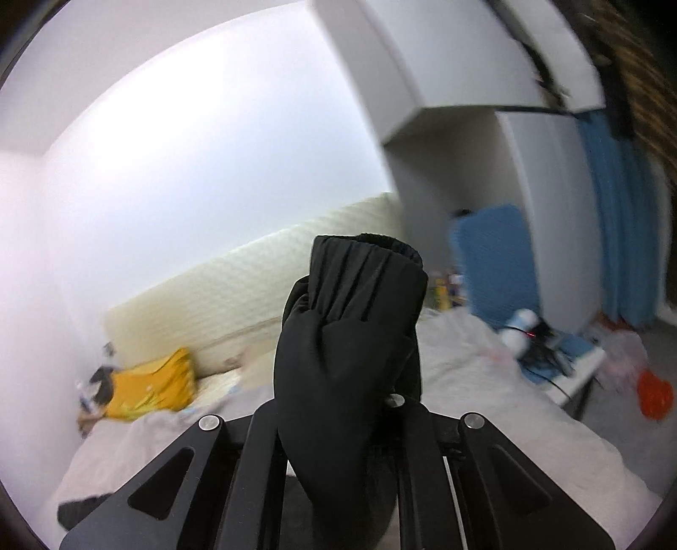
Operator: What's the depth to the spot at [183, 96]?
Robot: 0.976 metres
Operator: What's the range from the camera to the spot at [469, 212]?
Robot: 1.182 metres
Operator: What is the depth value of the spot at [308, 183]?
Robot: 1.158 metres
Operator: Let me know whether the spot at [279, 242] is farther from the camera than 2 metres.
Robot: no
